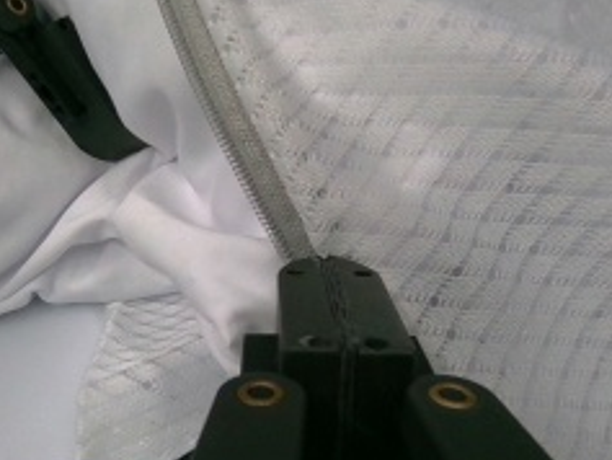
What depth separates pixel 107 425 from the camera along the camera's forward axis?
0.458 ft

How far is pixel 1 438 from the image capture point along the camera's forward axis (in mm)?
144

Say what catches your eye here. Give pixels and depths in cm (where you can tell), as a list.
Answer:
- grey zipper [225, 107]: 13.1 cm
- mesh bag [559, 184]

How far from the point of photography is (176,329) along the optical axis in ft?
0.527

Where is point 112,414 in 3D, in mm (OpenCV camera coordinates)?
(-51, 48, 141)

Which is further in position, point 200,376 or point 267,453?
point 200,376

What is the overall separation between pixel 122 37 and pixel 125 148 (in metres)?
0.039

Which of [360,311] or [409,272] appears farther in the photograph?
[409,272]

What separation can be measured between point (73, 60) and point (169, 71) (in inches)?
1.08

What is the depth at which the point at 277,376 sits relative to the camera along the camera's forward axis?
7.3cm

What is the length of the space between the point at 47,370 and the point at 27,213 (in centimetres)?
4.6

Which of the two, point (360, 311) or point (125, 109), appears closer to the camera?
point (360, 311)

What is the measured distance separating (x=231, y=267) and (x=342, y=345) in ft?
0.204

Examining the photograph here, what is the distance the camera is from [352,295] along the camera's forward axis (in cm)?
9.3

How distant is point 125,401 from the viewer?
0.474 ft

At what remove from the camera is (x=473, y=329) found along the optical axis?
0.490 ft

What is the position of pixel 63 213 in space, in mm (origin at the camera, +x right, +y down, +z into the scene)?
(-72, -5, 163)

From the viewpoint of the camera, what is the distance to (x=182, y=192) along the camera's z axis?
15.8cm
